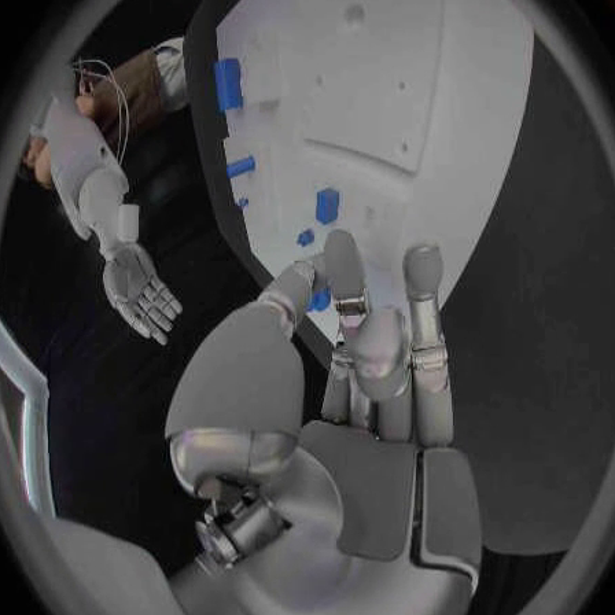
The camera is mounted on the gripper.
**Which is closer to the camera if you compare the spot at column 416, row 187 and the spot at column 464, row 173?**
The spot at column 464, row 173

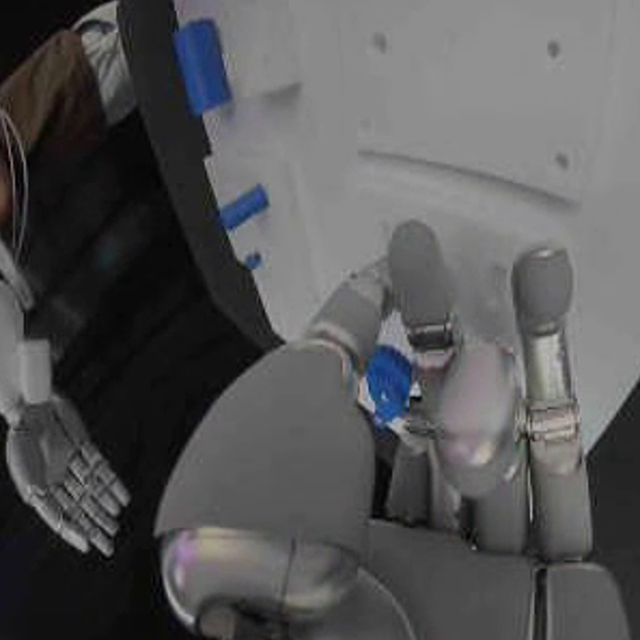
**Which is closer to the camera if you compare the spot at column 190, row 78 and the spot at column 498, row 270?**
The spot at column 498, row 270

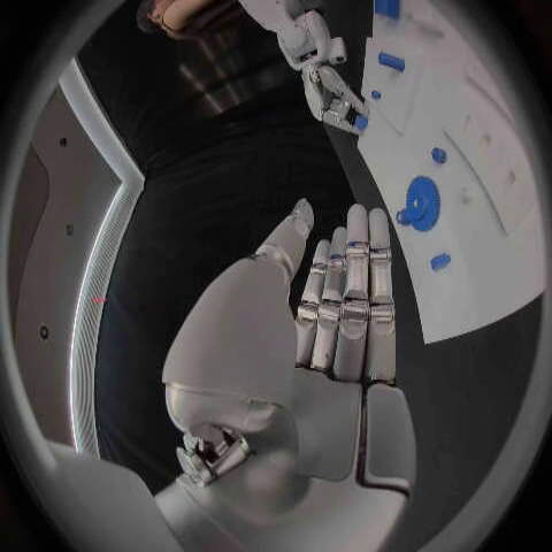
**Which is closer to the camera if you compare the spot at column 232, row 129 and the spot at column 246, row 227?**
The spot at column 246, row 227

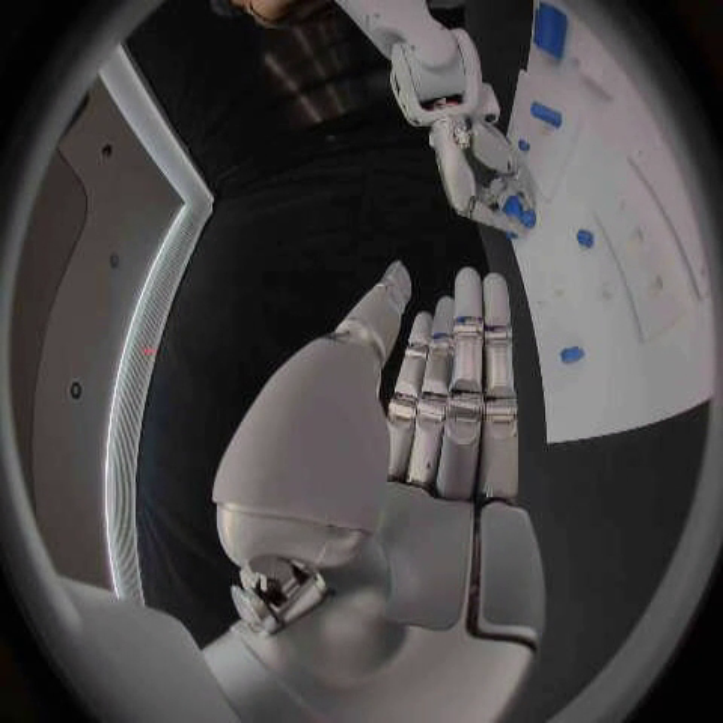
**Which is closer to the camera if you compare the spot at column 428, row 229 and the spot at column 544, row 461?**
The spot at column 544, row 461

